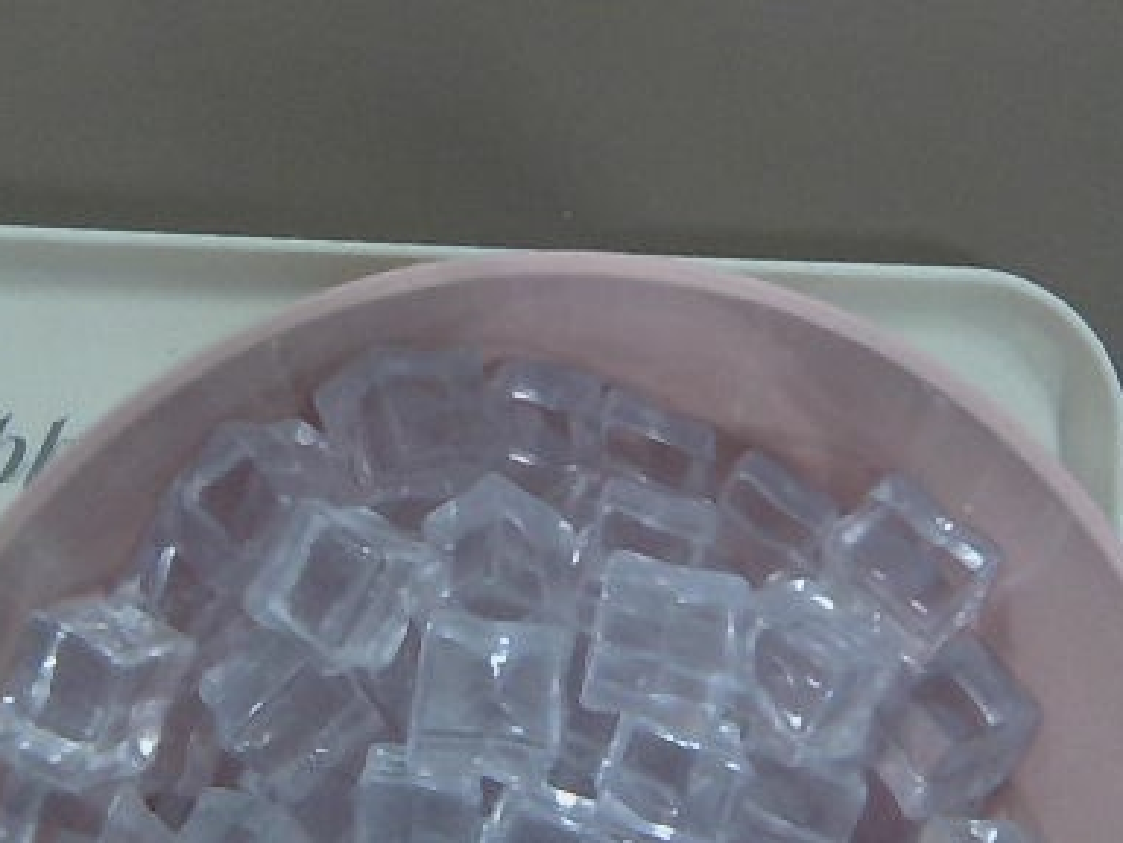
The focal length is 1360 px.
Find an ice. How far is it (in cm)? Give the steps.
Position in the image: (97, 668)
Edge pixels: (53, 780), (122, 600)
Size in the image = √((122 - 53)² + (780 - 600)²) = 193 px
Physical size ≈ 2.9 cm
Depth = focal length · physical size / size in the image = 1360 · 2.9 / 193 = 20.4 cm
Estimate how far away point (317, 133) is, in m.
0.29
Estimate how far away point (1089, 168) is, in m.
0.30
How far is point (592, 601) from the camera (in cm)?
22.4
